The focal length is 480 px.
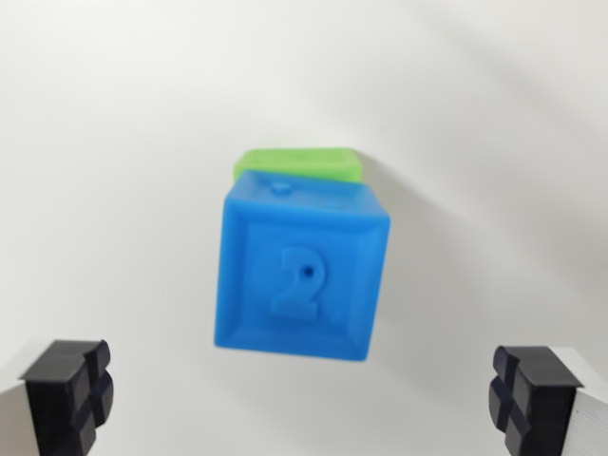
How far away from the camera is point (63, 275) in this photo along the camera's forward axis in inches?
10.48

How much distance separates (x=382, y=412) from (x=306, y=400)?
0.047 meters

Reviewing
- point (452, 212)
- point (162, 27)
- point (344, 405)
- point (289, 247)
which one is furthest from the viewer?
point (344, 405)

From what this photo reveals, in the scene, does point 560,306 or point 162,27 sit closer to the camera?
point 162,27

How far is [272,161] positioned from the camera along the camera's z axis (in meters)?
0.212

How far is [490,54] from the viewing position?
236 mm

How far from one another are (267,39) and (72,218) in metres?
0.139

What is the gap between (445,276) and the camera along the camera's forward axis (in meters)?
0.268

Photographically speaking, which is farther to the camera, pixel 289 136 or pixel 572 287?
pixel 572 287

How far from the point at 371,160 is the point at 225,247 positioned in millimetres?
120

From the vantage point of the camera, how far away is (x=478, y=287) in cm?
27.0

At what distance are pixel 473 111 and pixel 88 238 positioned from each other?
8.36 inches

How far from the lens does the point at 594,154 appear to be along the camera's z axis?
250 mm

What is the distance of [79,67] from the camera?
23.6cm

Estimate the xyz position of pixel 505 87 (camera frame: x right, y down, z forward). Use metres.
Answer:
(0.097, -0.070, 0.240)

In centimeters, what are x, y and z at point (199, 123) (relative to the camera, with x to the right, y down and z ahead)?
(-5.7, -5.4, 24.4)

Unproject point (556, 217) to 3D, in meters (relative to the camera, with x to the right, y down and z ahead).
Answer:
(0.131, -0.007, 0.259)

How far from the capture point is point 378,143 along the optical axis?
248mm

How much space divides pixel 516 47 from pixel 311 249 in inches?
6.21

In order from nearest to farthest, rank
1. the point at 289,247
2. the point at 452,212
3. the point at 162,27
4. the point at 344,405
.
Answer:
the point at 289,247 < the point at 162,27 < the point at 452,212 < the point at 344,405

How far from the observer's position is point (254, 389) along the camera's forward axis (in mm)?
287

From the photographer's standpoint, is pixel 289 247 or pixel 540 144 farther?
pixel 540 144

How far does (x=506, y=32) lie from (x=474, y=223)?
0.313 ft
